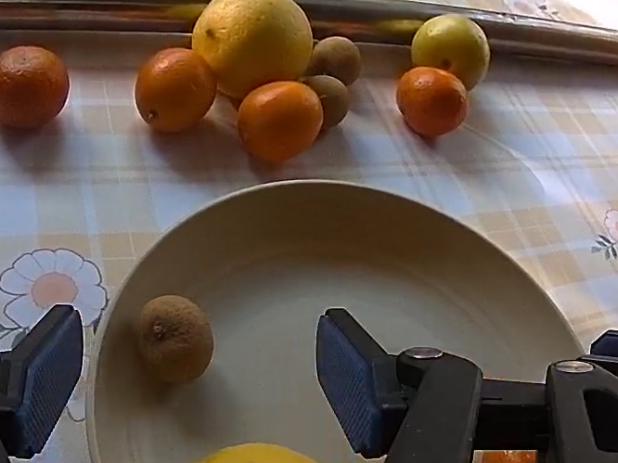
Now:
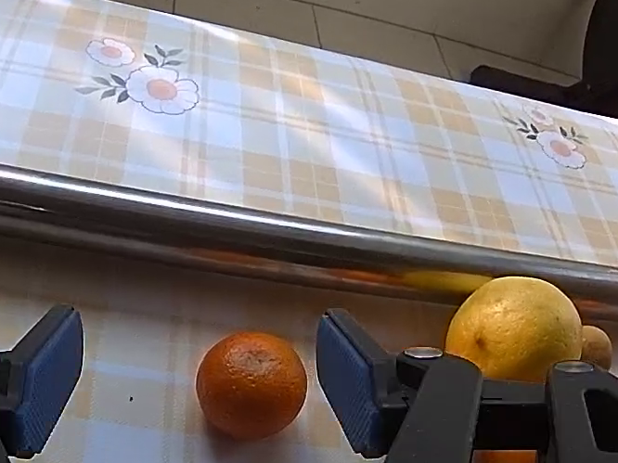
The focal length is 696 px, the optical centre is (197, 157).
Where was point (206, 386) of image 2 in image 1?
out of view
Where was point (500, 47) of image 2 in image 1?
out of view
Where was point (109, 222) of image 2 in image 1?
out of view
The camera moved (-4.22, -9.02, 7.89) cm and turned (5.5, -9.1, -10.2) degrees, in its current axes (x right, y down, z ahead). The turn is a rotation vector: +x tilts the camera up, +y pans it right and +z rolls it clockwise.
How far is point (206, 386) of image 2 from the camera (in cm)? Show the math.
Match in image 1: out of view, so can't triangulate
Estimated depth ≈ 22.4 cm
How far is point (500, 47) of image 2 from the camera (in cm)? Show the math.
Match in image 1: out of view, so can't triangulate
Estimated depth ≈ 151.2 cm
